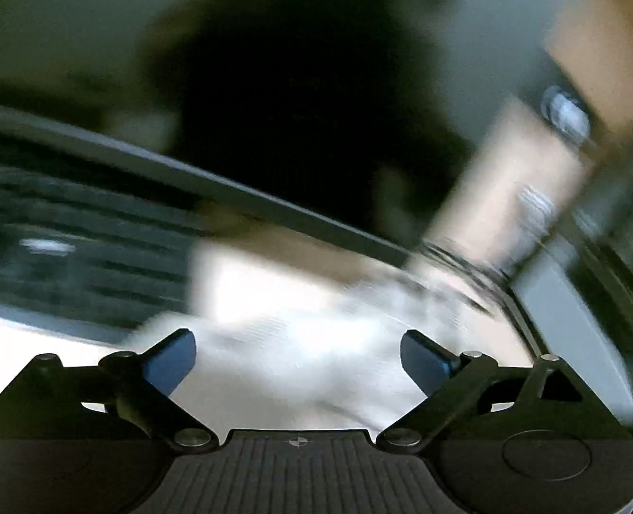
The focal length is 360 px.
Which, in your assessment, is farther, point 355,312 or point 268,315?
point 355,312

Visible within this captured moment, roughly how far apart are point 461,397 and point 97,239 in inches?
8.52

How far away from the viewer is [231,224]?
0.351 metres

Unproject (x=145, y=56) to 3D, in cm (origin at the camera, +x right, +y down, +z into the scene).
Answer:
(-9.2, -11.2, 16.1)

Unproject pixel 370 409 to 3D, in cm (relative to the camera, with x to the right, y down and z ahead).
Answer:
(4.4, 12.1, 26.9)

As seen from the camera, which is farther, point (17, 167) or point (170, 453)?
point (17, 167)

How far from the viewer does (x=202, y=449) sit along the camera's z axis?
6.0 centimetres

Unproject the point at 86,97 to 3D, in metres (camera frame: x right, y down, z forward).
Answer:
(-0.132, -0.094, 0.165)

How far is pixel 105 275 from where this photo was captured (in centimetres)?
19.3

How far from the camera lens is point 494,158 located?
1.544ft

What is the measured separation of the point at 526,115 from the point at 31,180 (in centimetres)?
57.5

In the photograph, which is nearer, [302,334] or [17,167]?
[17,167]

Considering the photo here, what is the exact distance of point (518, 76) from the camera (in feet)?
0.678

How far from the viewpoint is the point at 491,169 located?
482 millimetres

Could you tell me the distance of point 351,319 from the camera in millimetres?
344

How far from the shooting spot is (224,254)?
317 mm

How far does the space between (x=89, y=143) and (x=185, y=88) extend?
0.223 feet

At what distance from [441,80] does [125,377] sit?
22.9cm

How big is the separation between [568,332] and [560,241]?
5.94 inches

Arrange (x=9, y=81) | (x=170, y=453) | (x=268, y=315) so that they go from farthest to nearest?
(x=268, y=315)
(x=9, y=81)
(x=170, y=453)

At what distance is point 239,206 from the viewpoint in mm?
227

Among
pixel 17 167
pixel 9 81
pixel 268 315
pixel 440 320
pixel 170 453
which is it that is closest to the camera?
pixel 170 453

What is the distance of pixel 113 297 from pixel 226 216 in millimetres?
178
